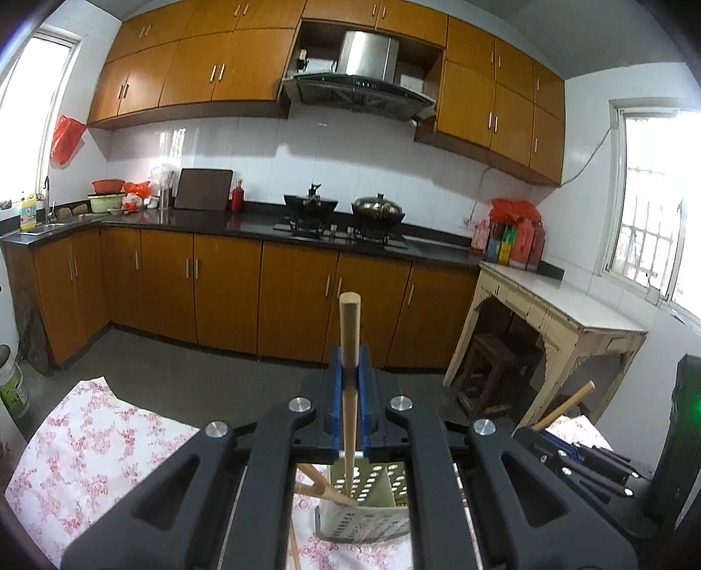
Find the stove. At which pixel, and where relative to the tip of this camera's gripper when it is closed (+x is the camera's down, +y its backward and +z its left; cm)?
(339, 235), offset (-30.4, -128.5, 5.4)

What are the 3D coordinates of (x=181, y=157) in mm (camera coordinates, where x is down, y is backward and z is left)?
(-959, -1548, 1248)

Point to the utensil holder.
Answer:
(373, 504)

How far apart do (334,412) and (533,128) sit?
2131 millimetres

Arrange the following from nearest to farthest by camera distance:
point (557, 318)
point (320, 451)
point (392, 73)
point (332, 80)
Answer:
point (320, 451), point (557, 318), point (332, 80), point (392, 73)

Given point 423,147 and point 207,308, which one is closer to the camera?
point 207,308

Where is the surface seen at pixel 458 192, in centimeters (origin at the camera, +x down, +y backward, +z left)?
(-70.5, -181.6, -82.0)

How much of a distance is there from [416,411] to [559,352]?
995mm

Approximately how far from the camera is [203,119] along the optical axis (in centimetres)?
147.7

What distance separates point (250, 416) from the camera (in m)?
1.101

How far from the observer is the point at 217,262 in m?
1.269

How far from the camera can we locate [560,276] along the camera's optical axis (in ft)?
4.890

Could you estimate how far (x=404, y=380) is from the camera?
1573 mm

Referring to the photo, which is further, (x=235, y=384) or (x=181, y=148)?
(x=181, y=148)

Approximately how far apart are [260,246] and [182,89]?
1186 mm

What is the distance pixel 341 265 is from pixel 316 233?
233 millimetres

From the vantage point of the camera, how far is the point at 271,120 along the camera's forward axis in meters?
1.547

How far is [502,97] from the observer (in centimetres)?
123.5

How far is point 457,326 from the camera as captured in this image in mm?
1535
